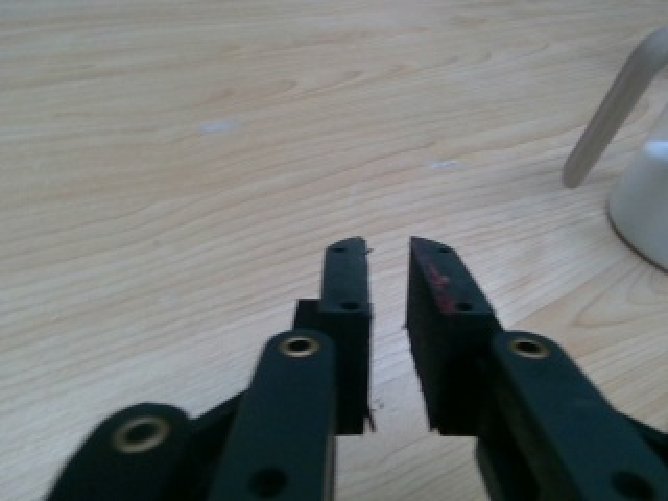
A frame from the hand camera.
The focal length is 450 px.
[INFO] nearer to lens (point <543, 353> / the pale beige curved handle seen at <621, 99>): Point <543, 353>
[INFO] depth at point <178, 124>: 10.0 in
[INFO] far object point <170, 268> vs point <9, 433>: Point <170, 268>
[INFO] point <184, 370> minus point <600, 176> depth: -3.8 in
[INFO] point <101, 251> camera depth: 7.3 in
